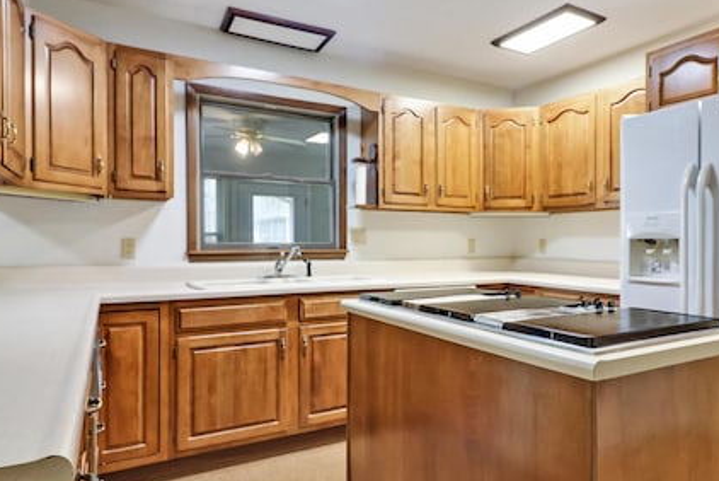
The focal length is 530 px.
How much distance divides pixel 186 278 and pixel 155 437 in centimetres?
92

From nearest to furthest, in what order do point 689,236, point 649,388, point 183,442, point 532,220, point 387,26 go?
point 649,388
point 689,236
point 183,442
point 387,26
point 532,220

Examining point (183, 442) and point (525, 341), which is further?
point (183, 442)

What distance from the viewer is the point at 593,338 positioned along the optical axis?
1.05m

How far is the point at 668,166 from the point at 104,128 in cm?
261

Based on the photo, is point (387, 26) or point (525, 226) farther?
point (525, 226)

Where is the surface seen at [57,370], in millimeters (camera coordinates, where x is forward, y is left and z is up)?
(1069, 572, -250)

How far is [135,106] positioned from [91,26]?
557 millimetres

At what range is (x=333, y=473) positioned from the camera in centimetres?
261

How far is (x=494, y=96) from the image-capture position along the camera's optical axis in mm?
4288

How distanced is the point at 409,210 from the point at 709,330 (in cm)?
244

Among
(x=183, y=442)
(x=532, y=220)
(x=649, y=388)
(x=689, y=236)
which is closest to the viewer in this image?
(x=649, y=388)

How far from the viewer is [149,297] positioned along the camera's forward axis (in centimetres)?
251

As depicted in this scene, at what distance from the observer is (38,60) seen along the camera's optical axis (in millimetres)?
2433

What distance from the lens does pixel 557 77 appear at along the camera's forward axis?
156 inches

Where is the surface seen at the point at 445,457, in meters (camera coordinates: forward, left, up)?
(1.46, -0.25, -0.61)

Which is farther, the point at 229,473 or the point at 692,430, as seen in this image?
the point at 229,473

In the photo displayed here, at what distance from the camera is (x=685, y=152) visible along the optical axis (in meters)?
2.06

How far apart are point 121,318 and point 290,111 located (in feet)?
5.55

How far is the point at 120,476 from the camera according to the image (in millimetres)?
2609

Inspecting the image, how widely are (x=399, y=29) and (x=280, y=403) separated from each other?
2257 millimetres

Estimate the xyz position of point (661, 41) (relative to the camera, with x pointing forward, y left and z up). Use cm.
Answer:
(318, -192, 126)

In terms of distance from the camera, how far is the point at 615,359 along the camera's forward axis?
39.2 inches
